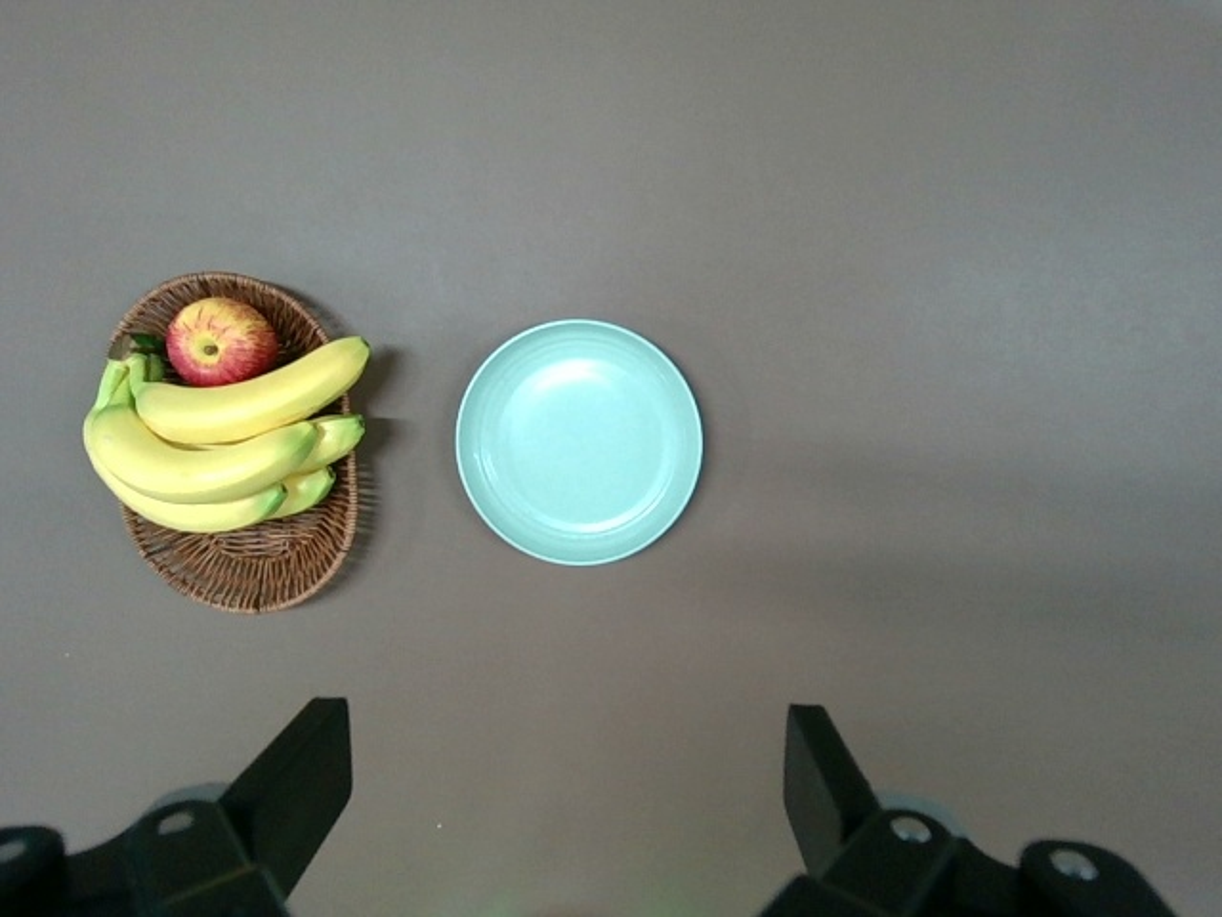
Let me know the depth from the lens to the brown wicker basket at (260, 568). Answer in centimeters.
63.8cm
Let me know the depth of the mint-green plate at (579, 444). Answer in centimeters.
61.7cm
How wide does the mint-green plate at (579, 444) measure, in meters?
0.198m
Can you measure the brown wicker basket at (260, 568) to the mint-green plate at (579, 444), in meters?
0.298m
